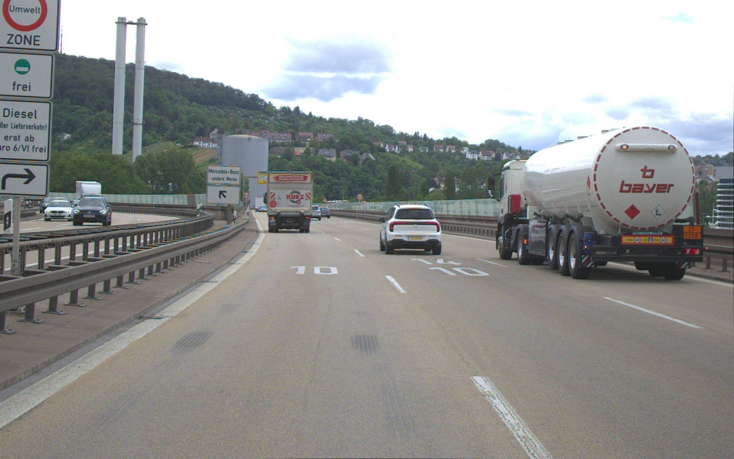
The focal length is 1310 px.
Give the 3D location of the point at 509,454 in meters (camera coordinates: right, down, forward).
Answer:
(0.93, 1.46, 8.38)

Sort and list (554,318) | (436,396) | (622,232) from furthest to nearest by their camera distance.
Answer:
(622,232), (554,318), (436,396)

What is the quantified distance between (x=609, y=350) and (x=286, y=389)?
493 centimetres

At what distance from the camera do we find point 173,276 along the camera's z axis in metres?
26.5

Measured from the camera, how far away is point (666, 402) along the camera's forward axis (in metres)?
10.8

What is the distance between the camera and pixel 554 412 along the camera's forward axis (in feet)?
33.3

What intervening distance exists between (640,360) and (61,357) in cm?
599

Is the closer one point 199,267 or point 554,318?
point 554,318

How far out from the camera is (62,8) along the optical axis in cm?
1599

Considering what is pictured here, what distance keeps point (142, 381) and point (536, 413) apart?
3666 mm

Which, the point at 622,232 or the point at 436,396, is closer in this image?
the point at 436,396

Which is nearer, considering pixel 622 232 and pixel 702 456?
pixel 702 456

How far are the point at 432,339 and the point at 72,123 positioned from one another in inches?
201

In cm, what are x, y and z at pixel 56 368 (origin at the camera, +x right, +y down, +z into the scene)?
(-289, 134, 1226)

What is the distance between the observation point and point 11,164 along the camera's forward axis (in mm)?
15955

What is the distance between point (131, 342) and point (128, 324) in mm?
1712

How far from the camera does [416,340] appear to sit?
15725 mm

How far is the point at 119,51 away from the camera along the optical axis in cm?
1607

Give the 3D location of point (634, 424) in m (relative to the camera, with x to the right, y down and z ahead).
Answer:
(1.99, 1.46, 9.64)

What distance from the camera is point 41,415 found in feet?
31.8

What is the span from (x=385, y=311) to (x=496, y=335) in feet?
12.5

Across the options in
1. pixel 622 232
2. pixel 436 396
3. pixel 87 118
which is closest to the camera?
pixel 436 396

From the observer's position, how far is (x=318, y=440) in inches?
349
